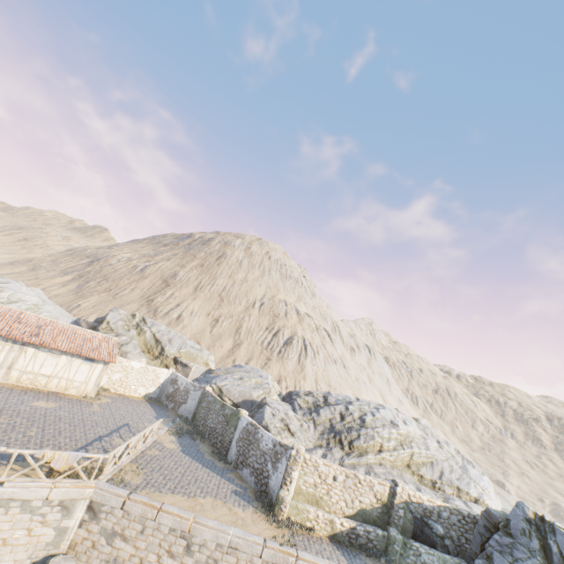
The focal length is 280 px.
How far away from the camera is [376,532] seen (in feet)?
46.8

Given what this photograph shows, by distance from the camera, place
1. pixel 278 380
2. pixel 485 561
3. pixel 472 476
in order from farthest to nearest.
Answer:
pixel 278 380 > pixel 472 476 > pixel 485 561

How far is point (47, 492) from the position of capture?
10664 millimetres

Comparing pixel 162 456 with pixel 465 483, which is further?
pixel 465 483

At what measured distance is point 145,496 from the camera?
12023 millimetres

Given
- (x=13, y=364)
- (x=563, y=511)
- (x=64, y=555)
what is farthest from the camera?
(x=563, y=511)

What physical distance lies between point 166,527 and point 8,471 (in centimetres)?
647

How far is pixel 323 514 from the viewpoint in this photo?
47.0ft

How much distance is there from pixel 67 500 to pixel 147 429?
527 cm

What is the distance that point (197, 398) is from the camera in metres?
25.5

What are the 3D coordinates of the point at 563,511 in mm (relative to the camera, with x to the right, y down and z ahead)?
(62402, 50879, 62500)

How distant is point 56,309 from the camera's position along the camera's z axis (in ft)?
119

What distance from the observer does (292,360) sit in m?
53.6

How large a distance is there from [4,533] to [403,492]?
17.5m

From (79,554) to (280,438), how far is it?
38.7 feet

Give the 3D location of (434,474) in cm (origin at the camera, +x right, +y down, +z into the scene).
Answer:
(1134, 1428, 2091)

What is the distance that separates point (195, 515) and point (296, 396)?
1697cm

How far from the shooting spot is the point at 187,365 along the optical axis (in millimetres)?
30391

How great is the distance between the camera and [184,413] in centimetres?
2567

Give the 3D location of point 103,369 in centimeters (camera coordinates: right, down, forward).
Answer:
(-1435, 705, 2267)

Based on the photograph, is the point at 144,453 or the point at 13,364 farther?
the point at 13,364

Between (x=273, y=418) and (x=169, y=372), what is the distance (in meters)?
12.9

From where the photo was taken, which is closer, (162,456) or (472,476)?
(162,456)
